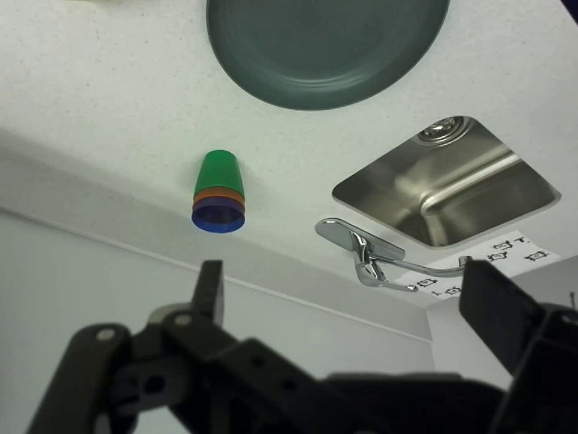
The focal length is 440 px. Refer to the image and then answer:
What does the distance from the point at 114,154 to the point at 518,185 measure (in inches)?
27.42

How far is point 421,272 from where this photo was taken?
0.989 m

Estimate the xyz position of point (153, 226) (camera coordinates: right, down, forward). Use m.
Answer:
(-0.242, 0.018, 0.771)

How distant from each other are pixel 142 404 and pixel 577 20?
64.8cm

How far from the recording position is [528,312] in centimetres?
13.1

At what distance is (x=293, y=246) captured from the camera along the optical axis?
0.941 m

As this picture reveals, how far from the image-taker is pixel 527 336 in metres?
0.128

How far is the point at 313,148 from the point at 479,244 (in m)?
0.443

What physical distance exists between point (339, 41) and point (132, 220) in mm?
449

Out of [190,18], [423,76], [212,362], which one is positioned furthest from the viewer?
[423,76]

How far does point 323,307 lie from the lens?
0.982m

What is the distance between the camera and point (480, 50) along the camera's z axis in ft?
1.818

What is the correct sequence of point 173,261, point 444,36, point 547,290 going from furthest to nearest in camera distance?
point 547,290
point 173,261
point 444,36

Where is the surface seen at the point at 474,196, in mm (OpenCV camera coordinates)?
(346, -38, 862)

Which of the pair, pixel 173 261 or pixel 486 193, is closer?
pixel 173 261

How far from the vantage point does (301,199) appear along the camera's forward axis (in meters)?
0.796

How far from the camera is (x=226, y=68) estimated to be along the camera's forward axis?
513 millimetres

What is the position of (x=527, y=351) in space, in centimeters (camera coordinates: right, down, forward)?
(5.1, 2.9, 10.0)

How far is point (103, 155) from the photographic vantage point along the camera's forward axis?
2.214ft

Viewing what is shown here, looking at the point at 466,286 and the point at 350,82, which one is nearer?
the point at 466,286

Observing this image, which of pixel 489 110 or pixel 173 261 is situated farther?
pixel 173 261

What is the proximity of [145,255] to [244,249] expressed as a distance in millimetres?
218

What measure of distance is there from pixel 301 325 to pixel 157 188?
16.16 inches
